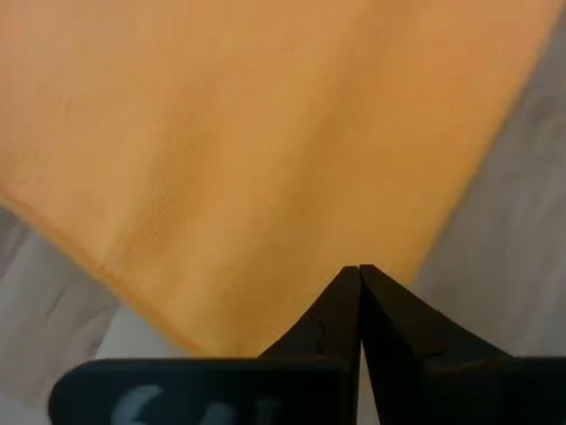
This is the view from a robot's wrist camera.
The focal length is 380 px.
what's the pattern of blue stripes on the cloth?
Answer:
there aren't any blue stripes, the cloth is a plain yellow-orange.
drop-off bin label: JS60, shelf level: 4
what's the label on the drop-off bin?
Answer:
JS60
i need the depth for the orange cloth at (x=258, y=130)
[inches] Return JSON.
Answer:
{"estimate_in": 5.4}
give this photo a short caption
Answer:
orange cloth below a black gripper
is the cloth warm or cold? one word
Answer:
unknown
